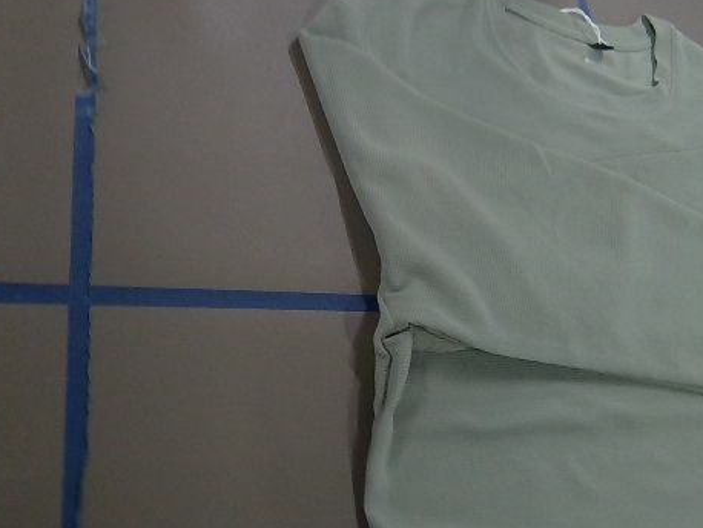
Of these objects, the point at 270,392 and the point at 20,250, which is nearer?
the point at 20,250

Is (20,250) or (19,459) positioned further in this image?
(20,250)

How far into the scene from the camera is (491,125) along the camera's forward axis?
1.516 ft

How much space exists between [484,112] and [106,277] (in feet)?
0.87

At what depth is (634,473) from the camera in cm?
40.6

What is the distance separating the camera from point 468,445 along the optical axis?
36.3 centimetres

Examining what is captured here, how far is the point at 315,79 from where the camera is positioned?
410mm

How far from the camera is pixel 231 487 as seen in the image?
30.8 cm

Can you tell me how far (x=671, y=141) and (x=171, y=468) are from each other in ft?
1.45

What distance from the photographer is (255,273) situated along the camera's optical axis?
1.143ft

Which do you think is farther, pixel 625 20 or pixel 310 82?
pixel 625 20

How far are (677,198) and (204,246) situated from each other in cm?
35.8

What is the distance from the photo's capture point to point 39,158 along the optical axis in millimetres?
320

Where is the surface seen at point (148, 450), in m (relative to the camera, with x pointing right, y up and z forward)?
(-0.085, -0.078, 0.298)

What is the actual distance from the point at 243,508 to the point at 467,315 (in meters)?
0.16

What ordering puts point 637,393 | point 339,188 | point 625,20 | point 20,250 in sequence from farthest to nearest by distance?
point 625,20 > point 637,393 > point 339,188 > point 20,250

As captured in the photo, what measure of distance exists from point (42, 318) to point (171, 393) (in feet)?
0.20

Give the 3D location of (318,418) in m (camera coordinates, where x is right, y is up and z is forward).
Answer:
(-0.016, -0.073, 0.336)

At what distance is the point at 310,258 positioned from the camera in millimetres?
366

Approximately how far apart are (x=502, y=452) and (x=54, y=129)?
10.66 inches

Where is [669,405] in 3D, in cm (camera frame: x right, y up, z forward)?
(19.6, -8.7, 43.9)

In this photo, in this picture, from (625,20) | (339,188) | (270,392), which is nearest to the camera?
(270,392)

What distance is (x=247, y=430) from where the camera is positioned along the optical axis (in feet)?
1.05
